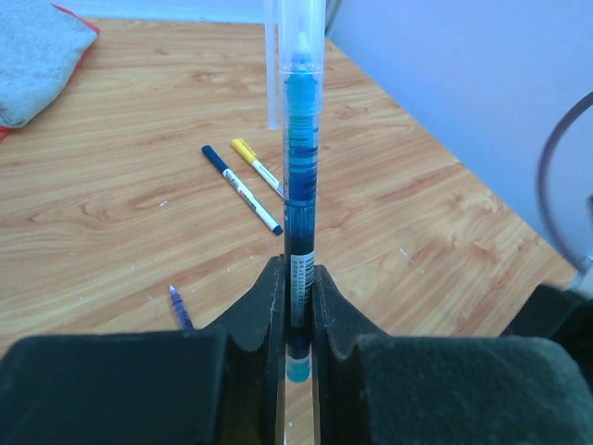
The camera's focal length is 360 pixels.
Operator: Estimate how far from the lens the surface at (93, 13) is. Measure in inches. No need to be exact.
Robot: 21 in
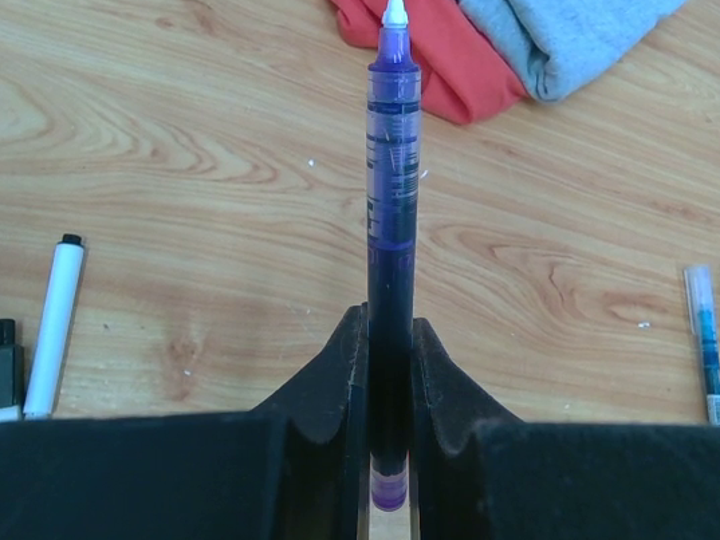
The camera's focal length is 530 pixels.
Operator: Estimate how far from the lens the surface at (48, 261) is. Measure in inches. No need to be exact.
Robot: 9 in
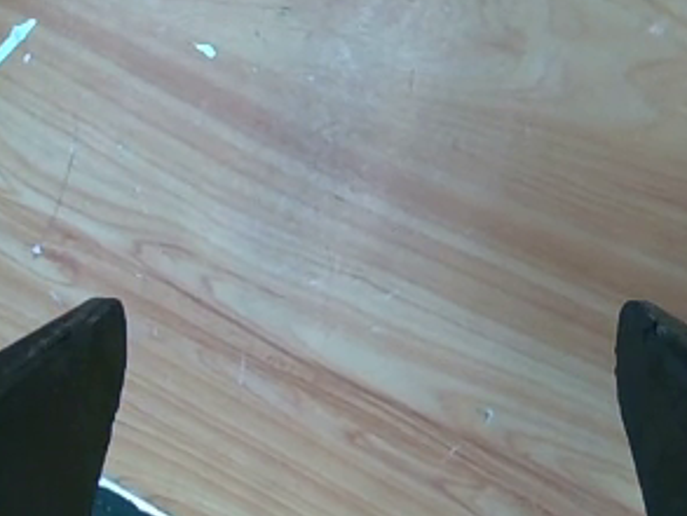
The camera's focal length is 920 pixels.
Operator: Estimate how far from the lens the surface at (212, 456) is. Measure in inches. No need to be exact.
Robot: 11 in
